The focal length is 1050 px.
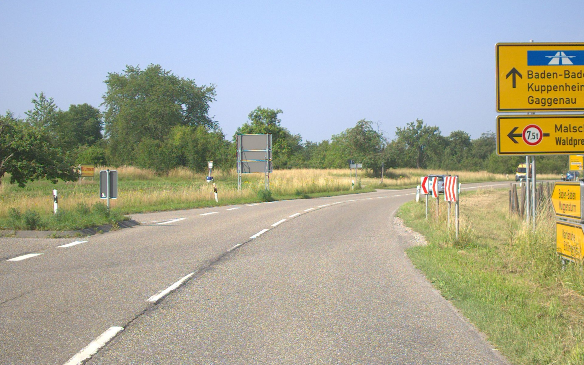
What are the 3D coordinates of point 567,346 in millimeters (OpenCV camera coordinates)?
(2325, 1376, 8844)

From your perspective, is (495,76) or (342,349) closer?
(342,349)

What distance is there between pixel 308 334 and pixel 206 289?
4.11 meters

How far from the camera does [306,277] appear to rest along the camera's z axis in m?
15.8

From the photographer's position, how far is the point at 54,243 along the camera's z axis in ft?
74.9

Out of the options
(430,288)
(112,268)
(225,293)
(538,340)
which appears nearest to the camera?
(538,340)

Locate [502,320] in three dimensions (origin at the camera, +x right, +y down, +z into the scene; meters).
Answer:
(2.11, 1.37, 10.50)

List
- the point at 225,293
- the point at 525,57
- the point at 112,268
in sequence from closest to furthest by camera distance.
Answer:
the point at 225,293
the point at 112,268
the point at 525,57

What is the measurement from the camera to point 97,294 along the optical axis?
13.2m

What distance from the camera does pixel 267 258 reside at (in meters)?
19.6

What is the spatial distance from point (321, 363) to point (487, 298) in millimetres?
4435

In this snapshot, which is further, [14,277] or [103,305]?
[14,277]

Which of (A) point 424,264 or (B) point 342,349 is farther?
(A) point 424,264

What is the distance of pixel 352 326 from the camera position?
422 inches

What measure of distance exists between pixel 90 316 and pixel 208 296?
218 centimetres

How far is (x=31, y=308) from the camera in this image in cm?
1182

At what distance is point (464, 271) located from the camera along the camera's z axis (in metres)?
15.9

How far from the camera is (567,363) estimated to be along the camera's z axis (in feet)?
26.1

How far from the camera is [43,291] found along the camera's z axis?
13.5 metres

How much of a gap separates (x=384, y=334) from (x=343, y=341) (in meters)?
0.71

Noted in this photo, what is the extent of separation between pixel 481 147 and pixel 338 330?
28.0 feet

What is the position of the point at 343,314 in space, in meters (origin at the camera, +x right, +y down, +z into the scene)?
(0.56, 1.45, 11.56)

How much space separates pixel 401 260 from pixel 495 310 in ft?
26.6
